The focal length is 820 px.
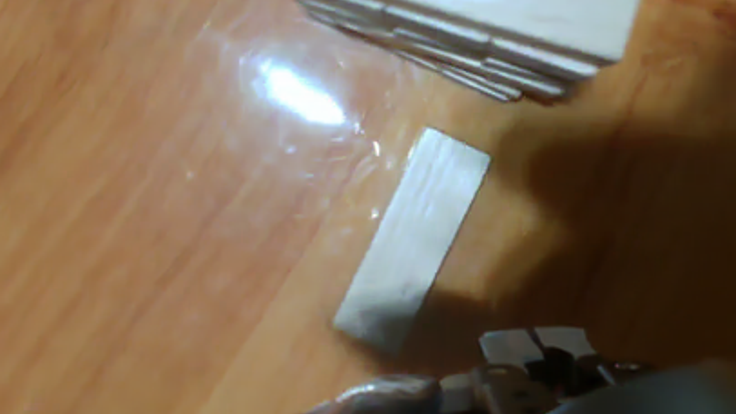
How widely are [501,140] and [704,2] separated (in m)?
0.08

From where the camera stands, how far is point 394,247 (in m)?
0.29

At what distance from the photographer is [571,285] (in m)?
0.29

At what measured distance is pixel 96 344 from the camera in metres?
0.30

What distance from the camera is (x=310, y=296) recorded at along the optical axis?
29.3 cm

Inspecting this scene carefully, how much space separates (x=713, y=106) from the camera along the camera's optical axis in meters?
0.28

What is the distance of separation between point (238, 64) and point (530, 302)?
0.434ft

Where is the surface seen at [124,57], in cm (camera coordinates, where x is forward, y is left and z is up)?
(28.7, 8.5, 5.2)

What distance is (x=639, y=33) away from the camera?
0.28 meters

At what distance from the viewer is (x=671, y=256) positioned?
288 mm

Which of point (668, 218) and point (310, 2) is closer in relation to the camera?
point (310, 2)

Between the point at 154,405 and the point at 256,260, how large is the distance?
63mm

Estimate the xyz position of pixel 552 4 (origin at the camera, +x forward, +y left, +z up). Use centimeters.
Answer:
(16.6, -3.8, 4.1)

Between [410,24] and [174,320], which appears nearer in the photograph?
[410,24]

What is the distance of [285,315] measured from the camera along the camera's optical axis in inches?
11.56

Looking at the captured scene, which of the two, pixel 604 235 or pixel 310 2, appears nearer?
pixel 310 2

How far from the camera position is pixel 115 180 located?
0.29 meters

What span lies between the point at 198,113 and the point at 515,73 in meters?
0.12

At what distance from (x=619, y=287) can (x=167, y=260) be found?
0.523 ft

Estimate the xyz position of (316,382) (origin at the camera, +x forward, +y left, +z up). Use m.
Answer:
(0.295, 0.018, -0.062)

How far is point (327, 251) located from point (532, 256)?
0.07 m
